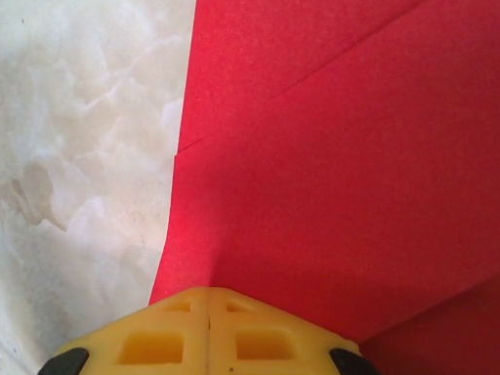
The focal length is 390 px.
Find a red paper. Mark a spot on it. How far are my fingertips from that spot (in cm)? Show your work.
Where the fingertips would meet: at (213, 306), depth ~ 9.3 cm
Red paper: at (352, 206), depth ~ 6.5 cm
Ahead = object depth - fingertip depth = 6.5 - 9.3 = -2.8 cm
Right of the fingertips ~ 2.3 cm
Down from the fingertips ~ -2.8 cm
Total distance = sqrt(ahead**2 + right**2 + down**2) = sqrt((-2.8)**2 + 2.3**2 + (-2.8)**2) = 4.6 cm
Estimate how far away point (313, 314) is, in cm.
7.5
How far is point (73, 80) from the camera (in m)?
0.12
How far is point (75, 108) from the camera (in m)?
0.12
